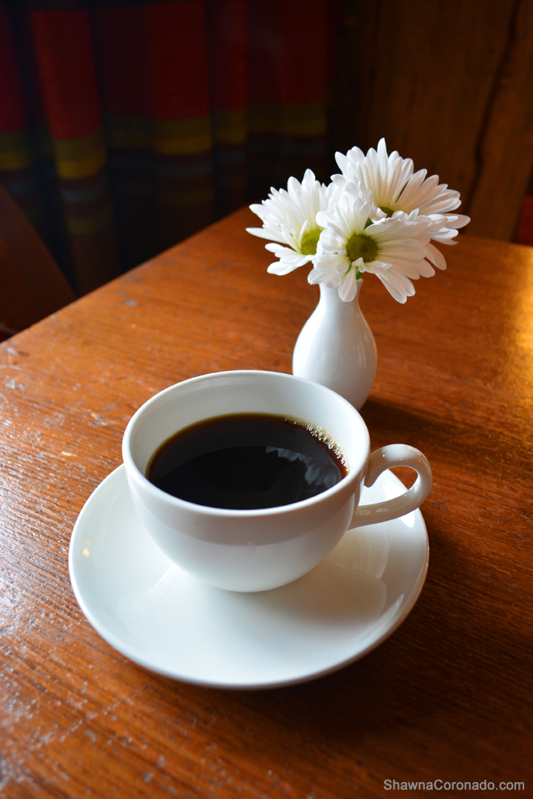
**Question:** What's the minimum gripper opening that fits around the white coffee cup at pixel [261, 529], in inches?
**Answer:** 3.6 inches.

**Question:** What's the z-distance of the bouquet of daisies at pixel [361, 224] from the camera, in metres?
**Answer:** 0.392 metres.

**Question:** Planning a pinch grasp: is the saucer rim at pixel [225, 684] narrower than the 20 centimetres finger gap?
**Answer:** Yep.

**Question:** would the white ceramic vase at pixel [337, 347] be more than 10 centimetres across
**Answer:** Nope.

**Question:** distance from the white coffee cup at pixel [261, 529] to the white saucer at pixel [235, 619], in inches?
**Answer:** 1.9 inches.

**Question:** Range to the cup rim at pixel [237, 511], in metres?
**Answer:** 0.298 metres.

